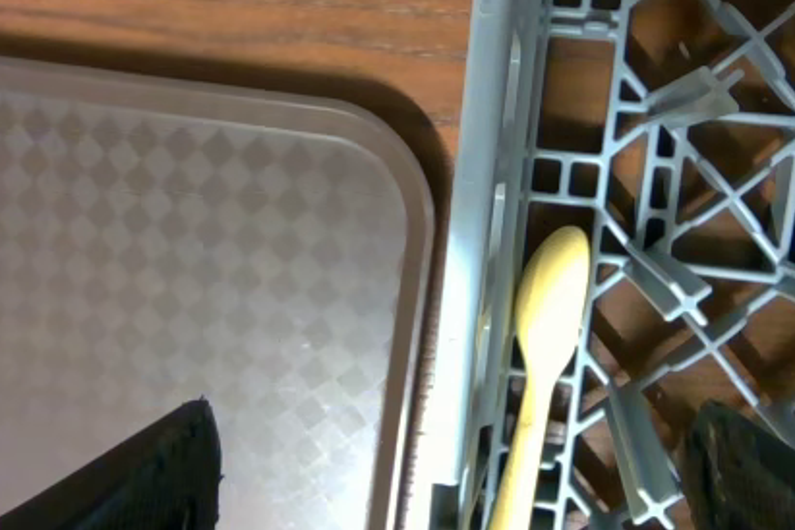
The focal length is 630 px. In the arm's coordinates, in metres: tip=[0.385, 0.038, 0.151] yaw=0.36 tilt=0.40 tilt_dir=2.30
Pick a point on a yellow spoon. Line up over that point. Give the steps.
Yellow spoon: pixel (552, 294)
Going straight down, the gripper lands at: (483, 350)
Offset right in the picture ≈ 0.018 m
Offset up in the picture ≈ 0.004 m
Picture right, in the arm's axes = (cos(yaw), sin(yaw)) = (cos(0.36), sin(0.36)) = (0.936, 0.352)
Picture up, in the arm's axes = (-sin(yaw), cos(yaw)) = (-0.352, 0.936)
Move = offset right × picture right + offset up × picture up = 0.018 × (0.936, 0.352) + 0.004 × (-0.352, 0.936) = (0.015, 0.010) m
New position = tip + move = (0.385, 0.038) + (0.015, 0.010) = (0.400, 0.048) m
Length of the move = √(0.015² + 0.010²) = 0.018 m
Lined up already (within 0.02 m)? 0.018 < 0.02, so yes
